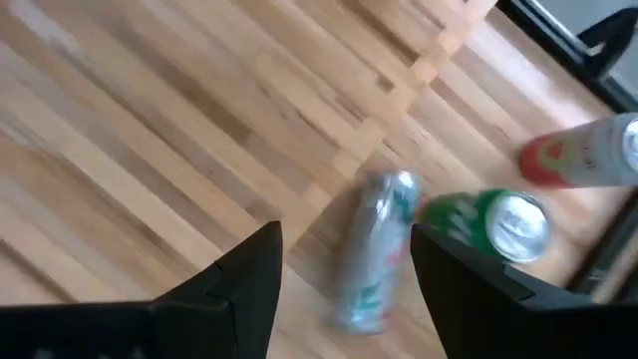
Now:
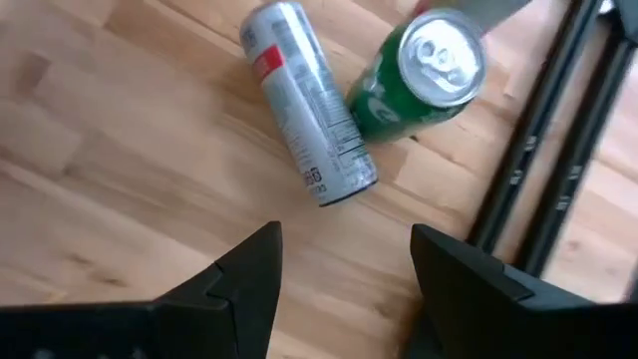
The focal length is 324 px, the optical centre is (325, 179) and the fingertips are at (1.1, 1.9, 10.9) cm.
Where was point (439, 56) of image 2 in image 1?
[515, 223]
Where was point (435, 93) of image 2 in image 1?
[508, 248]
